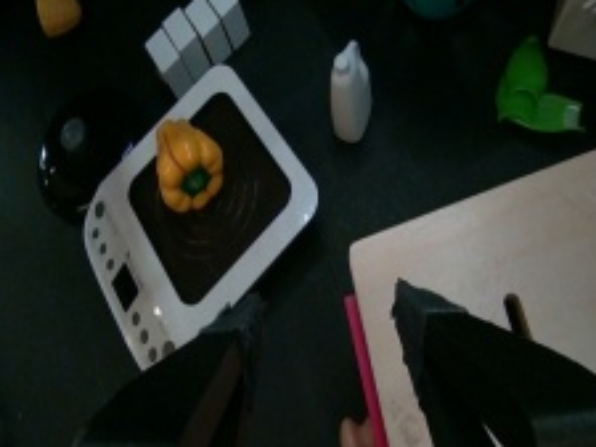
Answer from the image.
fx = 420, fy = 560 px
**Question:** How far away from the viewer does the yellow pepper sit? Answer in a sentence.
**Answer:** Relative to the camera, the yellow pepper sits at a depth of 31.2 cm.

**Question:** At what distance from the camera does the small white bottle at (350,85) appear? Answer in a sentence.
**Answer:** The photo places the small white bottle at (350,85) at a depth of 32.5 cm.

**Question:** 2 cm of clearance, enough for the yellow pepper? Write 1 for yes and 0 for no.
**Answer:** 0

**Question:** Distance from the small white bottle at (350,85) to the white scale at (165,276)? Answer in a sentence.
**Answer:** The Euclidean distance from the white scale at (165,276) to the small white bottle at (350,85) measures 18.8 cm.

